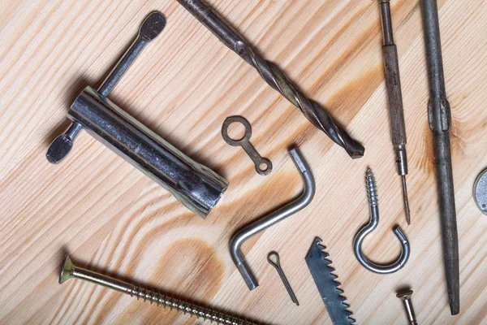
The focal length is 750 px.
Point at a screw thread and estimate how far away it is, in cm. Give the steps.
Pixel: (372, 188)
Opposite edges: (368, 168), (374, 205)
Size in pixels = √((374 − 368)² + (205 − 168)²) = 37 px
Physical size ≈ 1.8 cm
Distance from the camera = focal length × physical size / size in pixels = 750 × 1.8 / 37 = 36.5 cm
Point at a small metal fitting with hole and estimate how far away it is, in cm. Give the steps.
Pixel: (246, 144)
Opposite edges: (226, 118), (269, 173)
Size in pixels = √((269 − 226)² + (173 − 118)²) = 70 px
Physical size ≈ 3.3 cm
Distance from the camera = focal length × physical size / size in pixels = 750 × 3.3 / 70 = 35.4 cm
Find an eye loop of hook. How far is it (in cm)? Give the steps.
Pixel: (371, 229)
Opposite edges: (367, 171), (387, 273)
Size in pixels = √((387 − 367)² + (273 − 171)²) = 104 px
Physical size ≈ 5.1 cm
Distance from the camera = focal length × physical size / size in pixels = 750 × 5.1 / 104 = 36.8 cm
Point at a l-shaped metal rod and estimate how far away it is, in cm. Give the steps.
Pixel: (272, 219)
Opposite edges: (238, 268), (308, 166)
Size in pixels = √((308 − 238)² + (268 − 166)²) = 124 px
Physical size ≈ 6.0 cm
Distance from the camera = focal length × physical size / size in pixels = 750 × 6.0 / 124 = 36.3 cm
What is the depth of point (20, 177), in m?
0.36
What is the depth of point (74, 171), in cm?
35.8
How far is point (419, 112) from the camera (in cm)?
36.2
